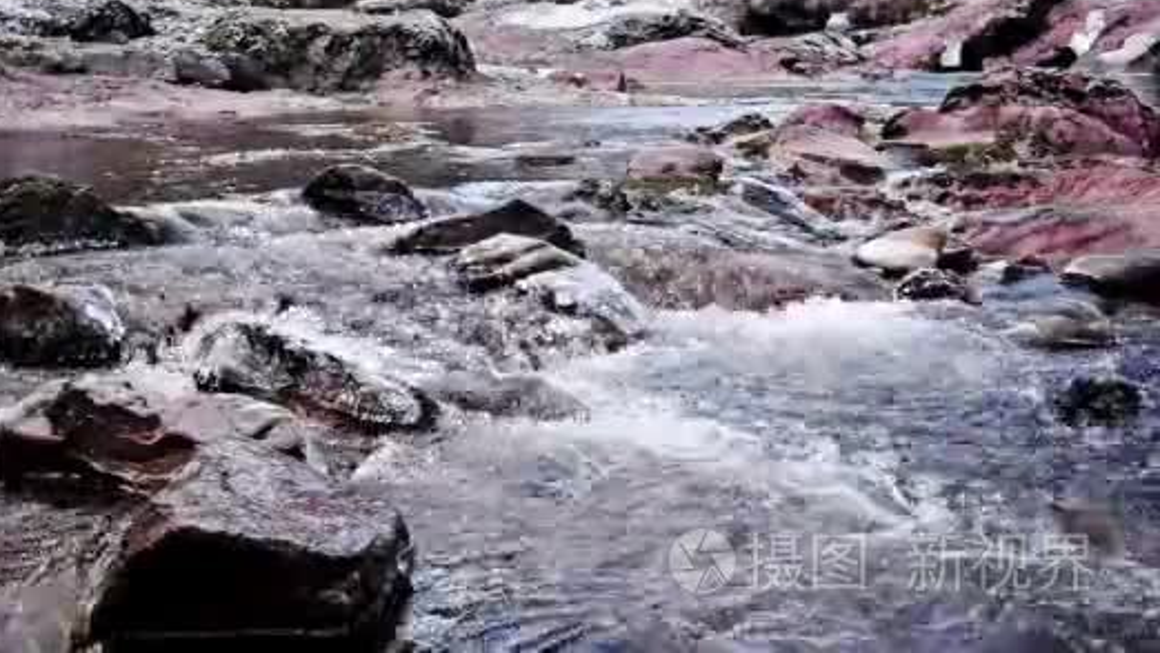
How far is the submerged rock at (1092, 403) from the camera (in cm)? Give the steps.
Endpoints: (1053, 400), (1143, 400)
Physical span ≈ 30.3 cm
Span in the image = 1143 − 1053 = 90 px
Focal length ≈ 1220 px
Depth = focal length × physical span / span in the image = 1220 × 30.3 / 90 = 410.7 cm
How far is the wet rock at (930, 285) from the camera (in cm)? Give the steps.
Endpoints: (894, 290), (974, 293)
Physical span ≈ 38.7 cm
Span in the image = √((974 − 894)² + (293 − 290)²) = 80 px
Depth = focal length × physical span / span in the image = 1220 × 38.7 / 80 = 590.2 cm
